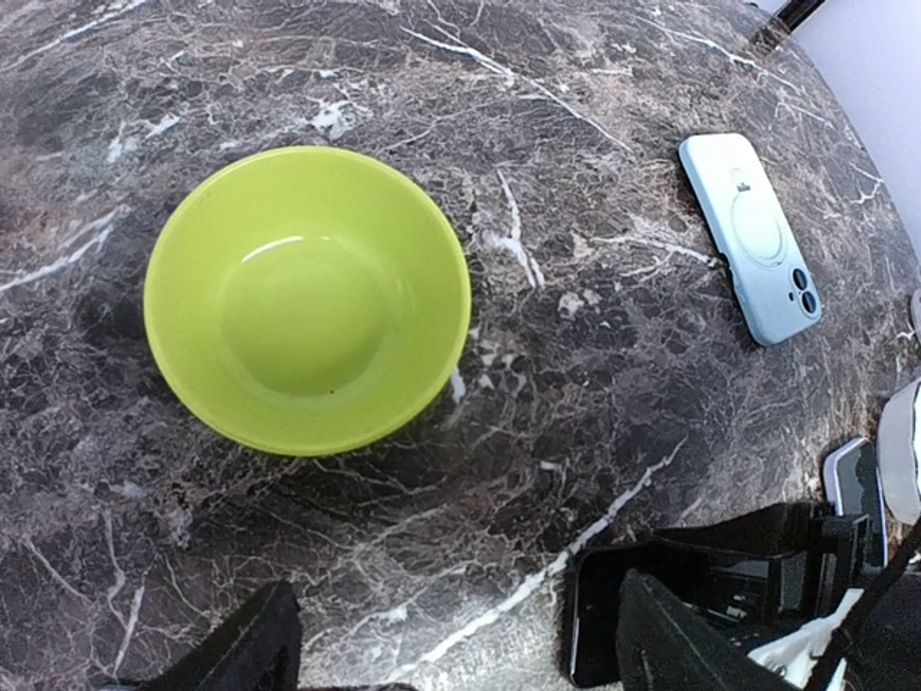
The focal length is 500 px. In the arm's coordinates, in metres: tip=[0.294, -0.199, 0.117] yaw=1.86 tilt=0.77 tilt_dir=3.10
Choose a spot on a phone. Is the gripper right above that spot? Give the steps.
Phone: pixel (750, 229)
Spot straight below the gripper: (381, 554)
Offset right in the image ~ 0.234 m
Offset up in the image ~ 0.181 m
Image right, in the arm's axes = (cos(yaw), sin(yaw)) = (cos(1.86), sin(1.86)) = (-0.285, 0.958)
Image up, in the arm's axes = (-sin(yaw), cos(yaw)) = (-0.958, -0.285)
Move = offset right * image right + offset up * image up = 0.234 * (-0.285, 0.958) + 0.181 * (-0.958, -0.285) = (-0.240, 0.173) m
Goal = tip + move = (0.294, -0.199) + (-0.240, 0.173) = (0.054, -0.026) m
Distance to move = sqrt((-0.240)**2 + 0.173**2) = 0.296 m
Lined up (within 0.02 m)? 0.296 >= 0.02, so no
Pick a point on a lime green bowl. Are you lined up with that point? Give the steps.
Lime green bowl: pixel (308, 284)
Spot straight below the gripper: (381, 554)
Offset right in the image ~ -0.035 m
Offset up in the image ~ 0.109 m
Image right, in the arm's axes = (cos(yaw), sin(yaw)) = (cos(1.86), sin(1.86)) = (-0.285, 0.958)
Image up, in the arm's axes = (-sin(yaw), cos(yaw)) = (-0.958, -0.285)
Move = offset right * image right + offset up * image up = -0.035 * (-0.285, 0.958) + 0.109 * (-0.958, -0.285) = (-0.094, -0.065) m
Goal = tip + move = (0.294, -0.199) + (-0.094, -0.065) = (0.200, -0.264) m
Distance to move = sqrt((-0.094)**2 + (-0.065)**2) = 0.114 m
Lined up (within 0.02 m)? 0.114 >= 0.02, so no
